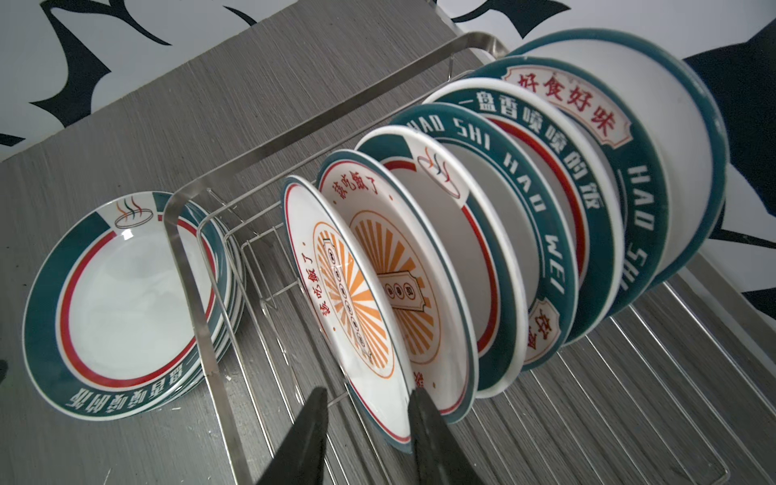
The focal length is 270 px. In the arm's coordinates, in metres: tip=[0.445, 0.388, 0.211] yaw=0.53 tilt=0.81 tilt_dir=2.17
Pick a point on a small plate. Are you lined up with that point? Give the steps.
Small plate: pixel (513, 182)
Going straight down, the gripper lands at: (377, 377)
Offset right in the picture ≈ 0.072 m
Offset up in the picture ≈ 0.089 m
Picture right, in the arm's axes = (cos(yaw), sin(yaw)) = (cos(0.53), sin(0.53)) = (0.863, 0.506)
Picture up, in the arm's axes = (-sin(yaw), cos(yaw)) = (-0.506, 0.863)
Move = offset right × picture right + offset up × picture up = 0.072 × (0.863, 0.506) + 0.089 × (-0.506, 0.863) = (0.017, 0.113) m
Target = tip + move = (0.445, 0.388) + (0.017, 0.113) = (0.462, 0.501) m
Length of the move = √(0.017² + 0.113²) = 0.114 m
Lined up (within 0.02 m)? 0.114 ≥ 0.02, so no
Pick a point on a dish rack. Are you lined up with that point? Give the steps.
Dish rack: pixel (591, 420)
Going straight down, the gripper lands at: (377, 377)
Offset right in the picture ≈ 0.193 m
Offset up in the picture ≈ -0.043 m
Picture right, in the arm's axes = (cos(yaw), sin(yaw)) = (cos(0.53), sin(0.53)) = (0.863, 0.506)
Picture up, in the arm's axes = (-sin(yaw), cos(yaw)) = (-0.506, 0.863)
Move = offset right × picture right + offset up × picture up = 0.193 × (0.863, 0.506) + (-0.043) × (-0.506, 0.863) = (0.188, 0.061) m
Target = tip + move = (0.445, 0.388) + (0.188, 0.061) = (0.633, 0.449) m
Length of the move = √(0.188² + 0.061²) = 0.198 m
Lined up (within 0.02 m)? 0.198 ≥ 0.02, so no
